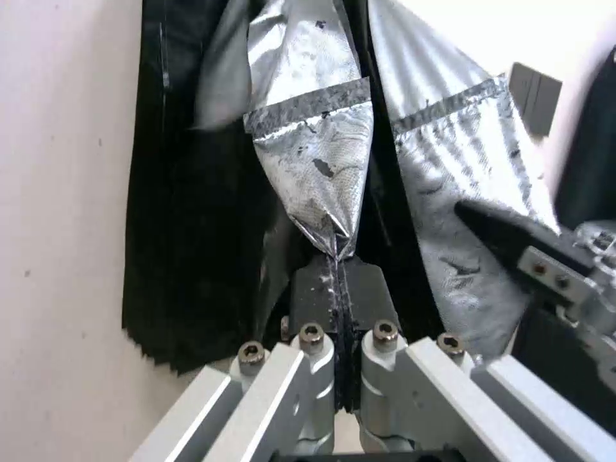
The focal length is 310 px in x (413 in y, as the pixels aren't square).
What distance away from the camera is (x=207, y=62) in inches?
11.13

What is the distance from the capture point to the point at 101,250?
350 mm

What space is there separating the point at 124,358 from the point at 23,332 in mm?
102

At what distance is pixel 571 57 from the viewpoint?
633 mm

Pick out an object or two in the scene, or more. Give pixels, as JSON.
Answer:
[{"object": "trash bag", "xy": [314, 160]}]

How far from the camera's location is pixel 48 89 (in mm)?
295

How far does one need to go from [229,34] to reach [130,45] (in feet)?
0.38

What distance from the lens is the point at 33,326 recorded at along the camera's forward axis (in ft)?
1.10

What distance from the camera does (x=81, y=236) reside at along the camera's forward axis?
0.34 m

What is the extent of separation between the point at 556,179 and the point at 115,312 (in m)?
0.90

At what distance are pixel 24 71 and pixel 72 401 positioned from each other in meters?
0.28

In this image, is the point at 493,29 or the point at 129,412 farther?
the point at 493,29

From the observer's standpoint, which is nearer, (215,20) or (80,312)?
(215,20)

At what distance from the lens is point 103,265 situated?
0.35 meters

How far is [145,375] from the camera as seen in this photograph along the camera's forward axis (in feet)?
1.34

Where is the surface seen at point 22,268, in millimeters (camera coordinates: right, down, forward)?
(-294, 27, 319)

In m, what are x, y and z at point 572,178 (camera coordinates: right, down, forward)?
(0.614, -0.096, 0.715)

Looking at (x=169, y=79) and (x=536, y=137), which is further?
(x=536, y=137)
